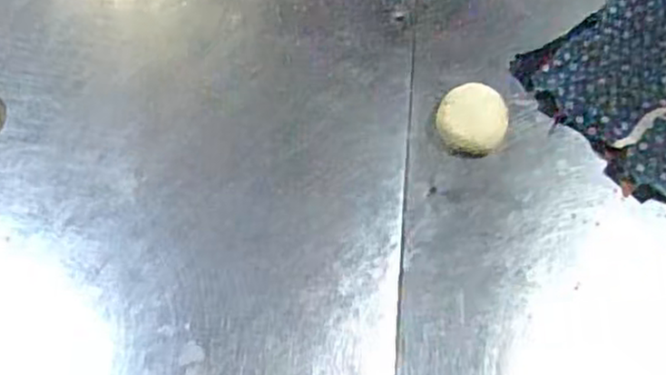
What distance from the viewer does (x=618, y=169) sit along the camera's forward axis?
2.136ft

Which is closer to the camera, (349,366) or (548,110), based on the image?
(349,366)

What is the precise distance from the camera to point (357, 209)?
0.641m

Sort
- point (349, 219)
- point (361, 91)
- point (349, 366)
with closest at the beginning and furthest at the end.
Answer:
point (349, 366) < point (349, 219) < point (361, 91)

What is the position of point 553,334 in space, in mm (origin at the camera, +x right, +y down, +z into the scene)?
(181, 121, 588)

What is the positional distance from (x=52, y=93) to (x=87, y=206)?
5.68 inches

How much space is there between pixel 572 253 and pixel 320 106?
0.269 m

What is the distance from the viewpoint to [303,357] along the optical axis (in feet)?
1.881

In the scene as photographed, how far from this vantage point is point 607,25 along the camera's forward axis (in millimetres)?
720

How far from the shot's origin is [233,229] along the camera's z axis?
626 mm

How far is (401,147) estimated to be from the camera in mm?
672

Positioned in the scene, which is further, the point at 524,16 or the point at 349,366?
the point at 524,16

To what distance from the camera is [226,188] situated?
0.646m

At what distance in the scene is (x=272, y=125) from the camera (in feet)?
2.242

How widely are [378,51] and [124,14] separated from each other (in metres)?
0.272

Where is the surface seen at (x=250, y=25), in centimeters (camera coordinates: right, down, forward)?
(-8.6, -16.9, 73.6)

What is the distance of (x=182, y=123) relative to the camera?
2.219 ft

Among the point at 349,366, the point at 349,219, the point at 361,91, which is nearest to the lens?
the point at 349,366

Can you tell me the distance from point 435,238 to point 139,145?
28.6 centimetres

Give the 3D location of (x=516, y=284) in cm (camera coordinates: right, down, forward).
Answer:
(15.6, 8.2, 60.6)

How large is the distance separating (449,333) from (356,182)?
160 millimetres

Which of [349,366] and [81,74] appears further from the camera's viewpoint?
[81,74]

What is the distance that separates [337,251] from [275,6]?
28.8 cm
